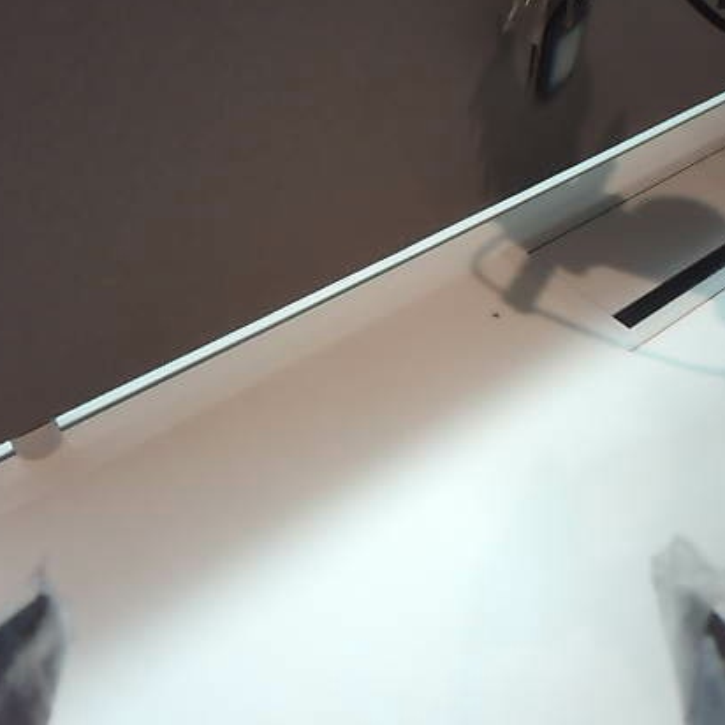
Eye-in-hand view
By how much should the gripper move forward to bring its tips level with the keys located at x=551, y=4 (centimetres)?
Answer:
It's 44.4 centimetres.
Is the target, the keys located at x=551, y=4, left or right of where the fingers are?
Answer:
My answer: right.
